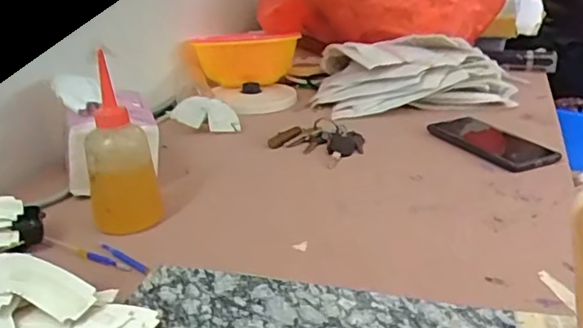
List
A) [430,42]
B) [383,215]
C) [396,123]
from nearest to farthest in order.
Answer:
[383,215] → [396,123] → [430,42]

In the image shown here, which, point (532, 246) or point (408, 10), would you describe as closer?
point (532, 246)

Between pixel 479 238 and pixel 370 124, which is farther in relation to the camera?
pixel 370 124

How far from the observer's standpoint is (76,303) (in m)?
0.332

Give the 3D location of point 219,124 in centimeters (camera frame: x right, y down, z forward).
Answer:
(-10.1, -5.6, 80.4)

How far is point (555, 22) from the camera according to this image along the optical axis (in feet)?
4.967

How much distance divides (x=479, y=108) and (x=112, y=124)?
0.547 metres

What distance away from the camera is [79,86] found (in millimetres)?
581

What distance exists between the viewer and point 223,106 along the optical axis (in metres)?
0.790

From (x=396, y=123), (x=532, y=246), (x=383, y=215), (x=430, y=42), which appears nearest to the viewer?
(x=532, y=246)

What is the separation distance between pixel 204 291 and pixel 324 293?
8.1 cm

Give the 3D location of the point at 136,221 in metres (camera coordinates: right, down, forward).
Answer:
(-0.150, 0.056, 0.550)

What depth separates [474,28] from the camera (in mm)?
992

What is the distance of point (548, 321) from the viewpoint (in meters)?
0.345

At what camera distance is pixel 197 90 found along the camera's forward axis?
33.96 inches

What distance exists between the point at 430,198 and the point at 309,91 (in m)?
0.445

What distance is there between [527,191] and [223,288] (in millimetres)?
352

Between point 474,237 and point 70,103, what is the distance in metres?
0.419

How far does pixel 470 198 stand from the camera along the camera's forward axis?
1.909 ft

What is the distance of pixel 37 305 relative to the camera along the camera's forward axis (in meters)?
0.328

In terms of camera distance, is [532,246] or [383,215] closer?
[532,246]

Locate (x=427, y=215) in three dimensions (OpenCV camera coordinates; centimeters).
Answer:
(13.2, 5.0, 55.1)
